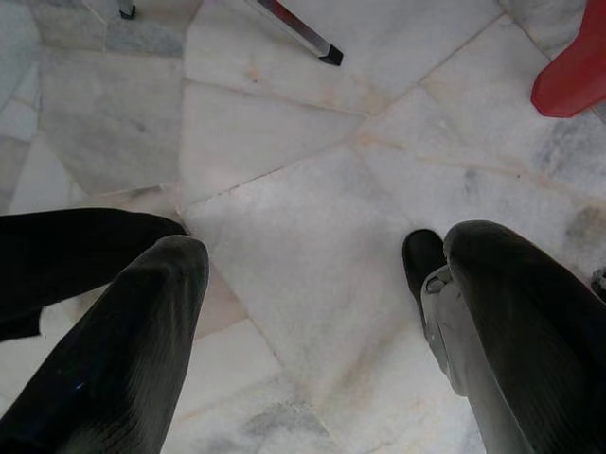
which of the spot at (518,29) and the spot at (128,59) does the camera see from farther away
When the spot at (518,29) and the spot at (128,59) are compared by camera distance, the farther is the spot at (128,59).

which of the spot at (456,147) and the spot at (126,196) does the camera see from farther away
When the spot at (456,147) and the spot at (126,196) are compared by camera distance, the farther is the spot at (126,196).

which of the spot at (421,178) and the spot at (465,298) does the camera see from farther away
When the spot at (421,178) and the spot at (465,298) are compared by camera distance, the farther is the spot at (421,178).

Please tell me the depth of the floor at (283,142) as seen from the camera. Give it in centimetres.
The floor at (283,142) is at a depth of 65.8 cm.

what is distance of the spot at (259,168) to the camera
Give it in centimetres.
The distance from the camera to the spot at (259,168) is 66.5 cm.

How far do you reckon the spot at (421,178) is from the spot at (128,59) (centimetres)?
The distance separating the spot at (421,178) and the spot at (128,59) is roughly 57.4 cm.

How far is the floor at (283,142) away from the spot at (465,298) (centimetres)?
Between the floor at (283,142) and the spot at (465,298), the distance is 59.0 cm.

